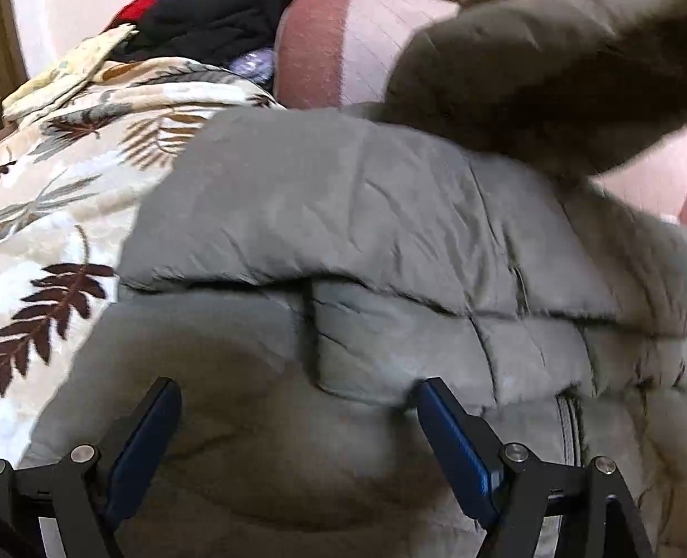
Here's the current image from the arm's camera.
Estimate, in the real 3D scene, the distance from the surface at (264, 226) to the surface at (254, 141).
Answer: about 86 mm
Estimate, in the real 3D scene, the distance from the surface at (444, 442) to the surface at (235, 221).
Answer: about 126 mm
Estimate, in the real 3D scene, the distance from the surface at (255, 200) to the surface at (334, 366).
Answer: about 87 mm
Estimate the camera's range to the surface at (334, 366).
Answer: about 135 mm
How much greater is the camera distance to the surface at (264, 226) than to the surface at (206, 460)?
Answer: about 35 mm
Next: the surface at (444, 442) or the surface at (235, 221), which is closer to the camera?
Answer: the surface at (444, 442)
